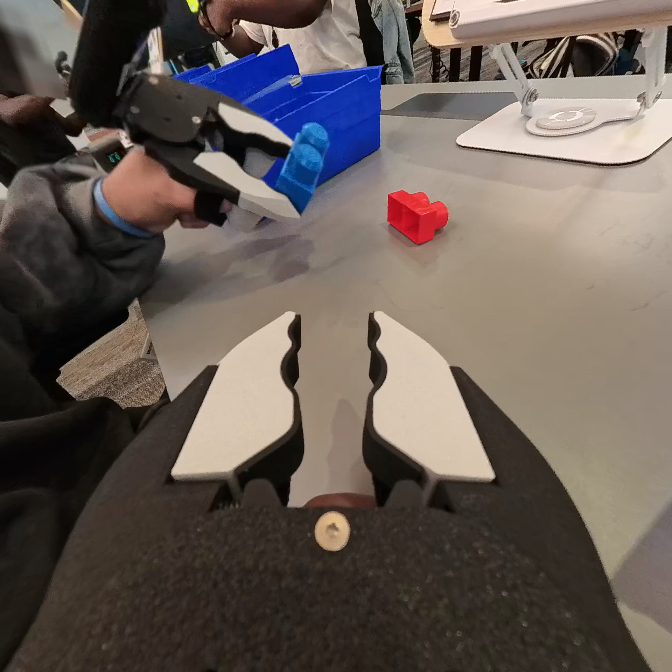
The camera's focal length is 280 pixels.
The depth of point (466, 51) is 276 cm.
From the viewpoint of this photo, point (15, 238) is 26 cm away.
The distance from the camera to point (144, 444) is 7 cm.
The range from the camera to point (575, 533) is 5 cm.
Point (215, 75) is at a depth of 73 cm.
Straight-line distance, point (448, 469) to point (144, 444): 7 cm.
